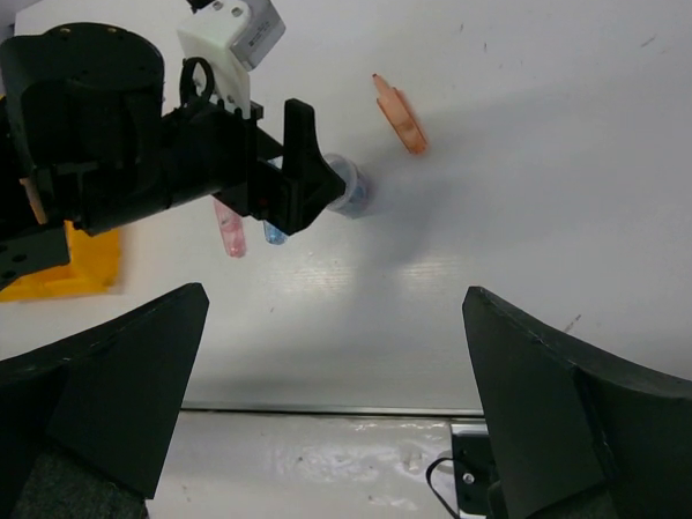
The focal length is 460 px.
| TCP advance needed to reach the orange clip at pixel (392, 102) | 356 mm. |
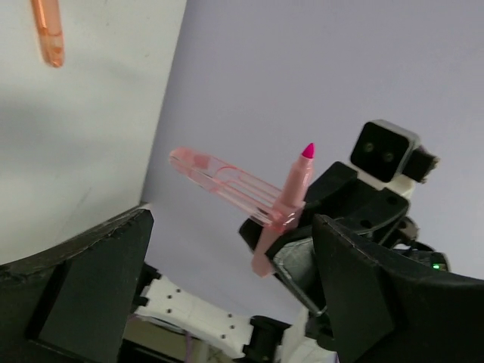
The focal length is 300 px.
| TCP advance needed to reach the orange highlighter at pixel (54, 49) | 249 mm. |
